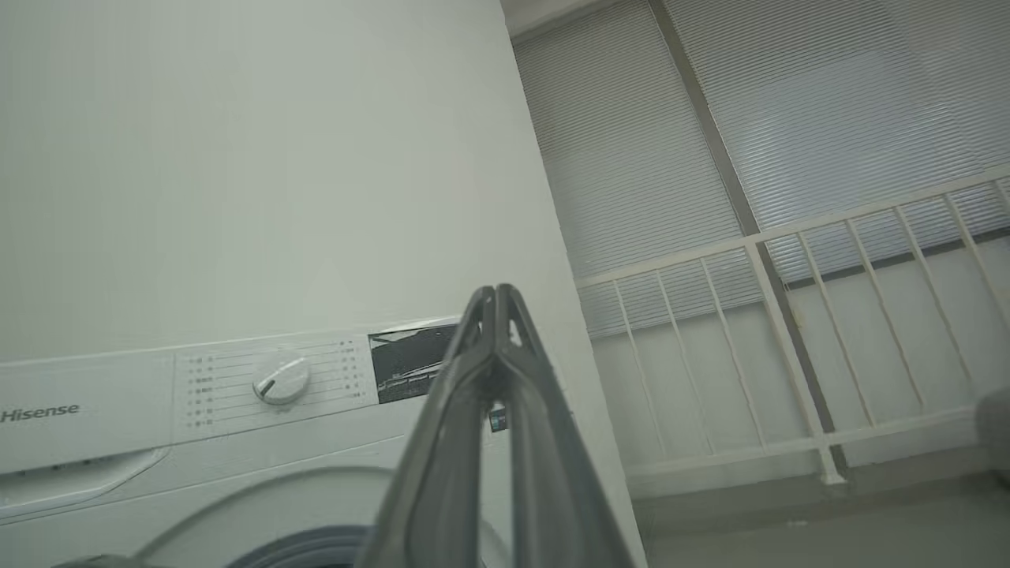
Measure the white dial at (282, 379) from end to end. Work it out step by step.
Real span: about 5.2 cm
Opposite edges: (267, 358), (296, 398)
Span in pixels = sqrt((296 - 267)^2 + (398 - 358)^2) = 49 px
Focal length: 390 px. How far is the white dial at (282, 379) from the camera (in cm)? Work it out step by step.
Depth = focal length * real span / span in pixels = 390 * 5.2 / 49 = 41.4 cm
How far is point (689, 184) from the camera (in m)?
1.186
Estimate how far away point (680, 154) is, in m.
1.198
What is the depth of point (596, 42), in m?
1.349
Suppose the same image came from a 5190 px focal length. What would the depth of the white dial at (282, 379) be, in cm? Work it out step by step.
Depth = focal length * real span / span in pixels = 5190 * 5.2 / 49 = 550.8 cm
